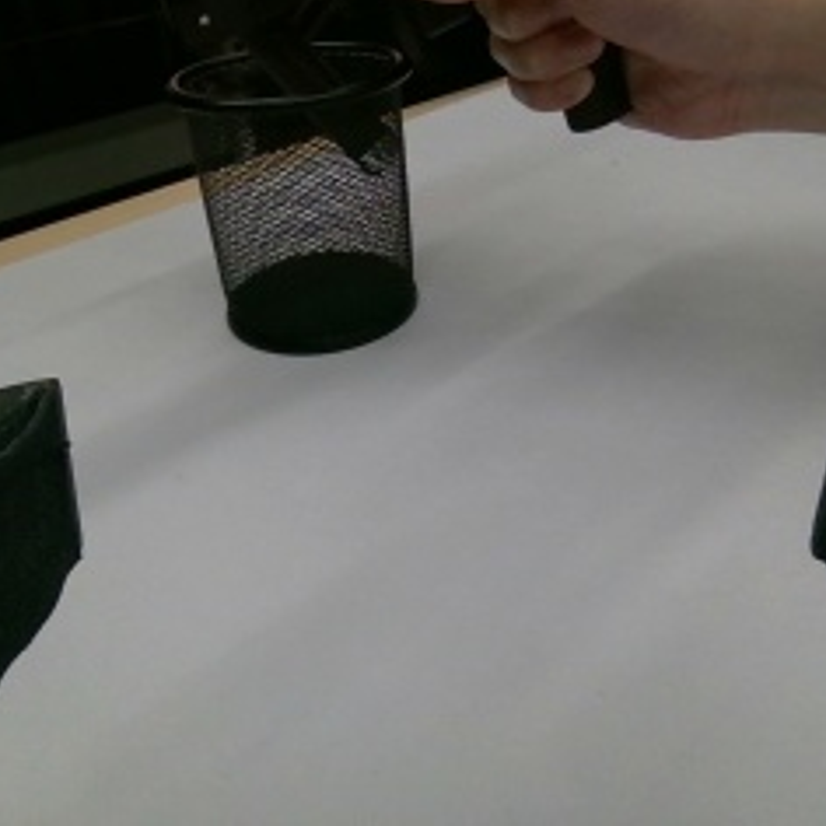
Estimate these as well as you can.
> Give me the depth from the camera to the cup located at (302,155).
10.6 in
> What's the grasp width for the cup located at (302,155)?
3.0 in
